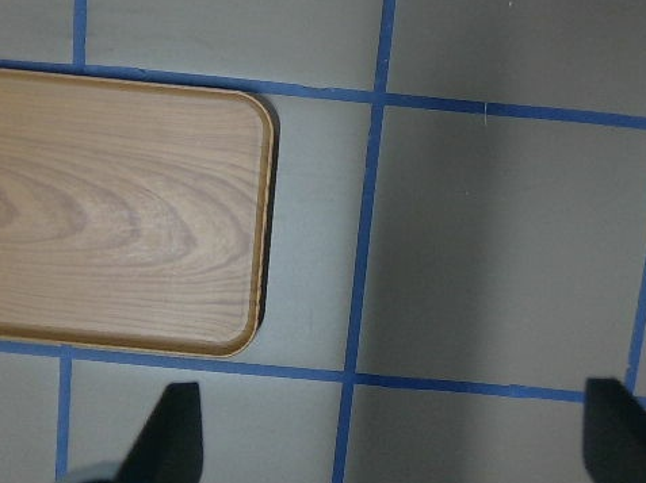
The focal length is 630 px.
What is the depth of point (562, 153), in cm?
51.3
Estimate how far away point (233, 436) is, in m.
0.544
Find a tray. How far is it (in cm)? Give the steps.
Pixel: (90, 211)
Edge pixels: (68, 341), (92, 79)
Size in pixels = sqrt((92 - 68)^2 + (341 - 79)^2) = 263 px
Actual size: about 22.3 cm
Distance from the camera = focal length * actual size / size in pixels = 630 * 22.3 / 263 = 53.4 cm
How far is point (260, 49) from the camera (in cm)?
50.2
